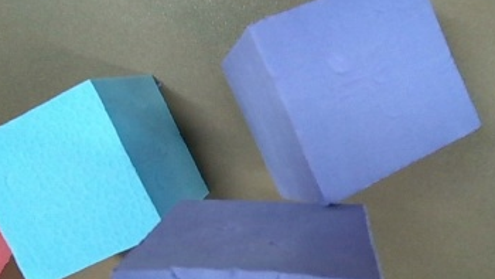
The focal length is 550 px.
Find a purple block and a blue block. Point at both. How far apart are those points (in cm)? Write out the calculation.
Purple block: pixel (347, 82), depth ≈ 16.9 cm
Blue block: pixel (82, 174), depth ≈ 19.3 cm
Gap in the image plane ≈ 9.5 cm
Depth gap = 19.3 - 16.9 = 2.4 cm
Total distance = √(gap in the image plane² + depth gap²) = √(9.5² + 2.4²) = 9.8 cm
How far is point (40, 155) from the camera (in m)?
0.19
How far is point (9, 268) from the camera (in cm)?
26.9
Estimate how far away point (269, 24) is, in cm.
16.3
